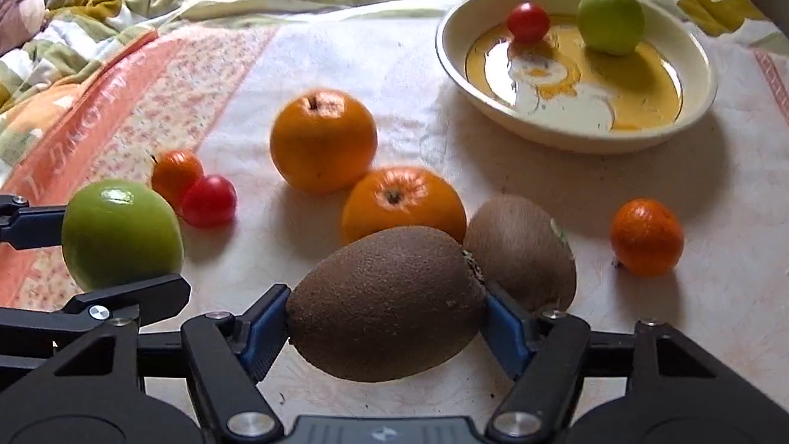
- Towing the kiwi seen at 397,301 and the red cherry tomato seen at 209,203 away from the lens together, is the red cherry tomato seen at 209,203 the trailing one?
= no
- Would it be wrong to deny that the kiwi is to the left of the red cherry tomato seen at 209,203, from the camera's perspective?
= no
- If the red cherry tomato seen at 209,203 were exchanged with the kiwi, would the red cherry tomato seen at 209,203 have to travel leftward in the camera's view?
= no
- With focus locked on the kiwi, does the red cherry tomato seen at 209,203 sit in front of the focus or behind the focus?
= behind the focus
